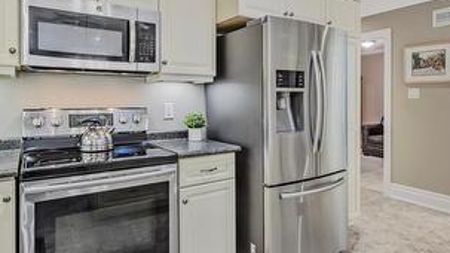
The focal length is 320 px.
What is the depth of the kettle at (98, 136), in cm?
205.7
